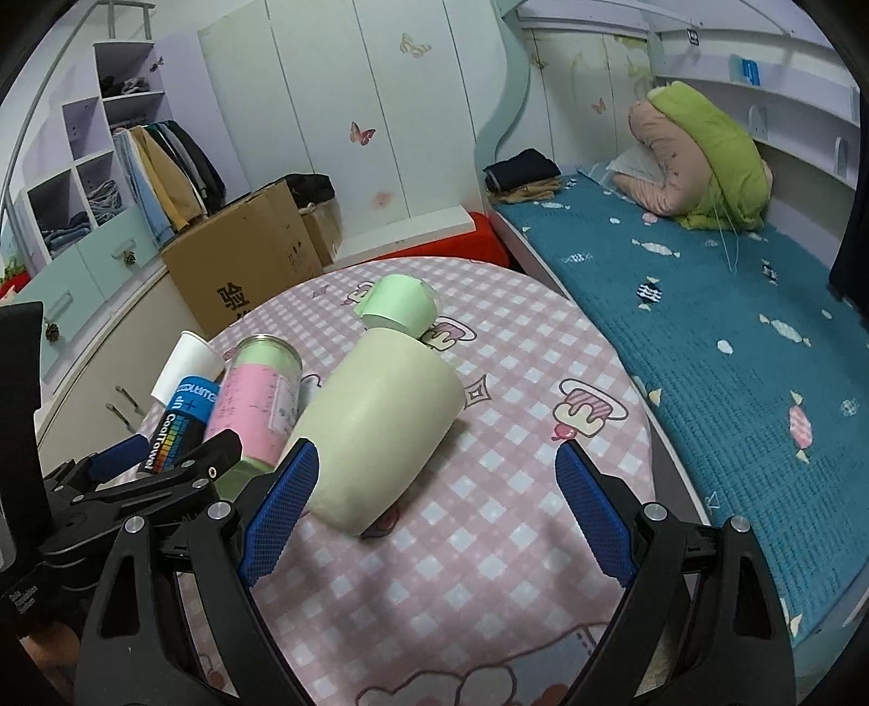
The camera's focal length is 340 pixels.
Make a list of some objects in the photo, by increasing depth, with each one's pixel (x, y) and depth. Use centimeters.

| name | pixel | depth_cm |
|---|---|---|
| light green cup | [405, 304] | 27.5 |
| white paper cup | [192, 355] | 30.7 |
| brown cardboard box | [259, 247] | 89.8 |
| hanging jacket | [215, 188] | 118.6 |
| folded dark clothing | [306, 189] | 124.7 |
| folded dark clothing | [530, 165] | 125.3 |
| brown cardboard box | [321, 224] | 132.7 |

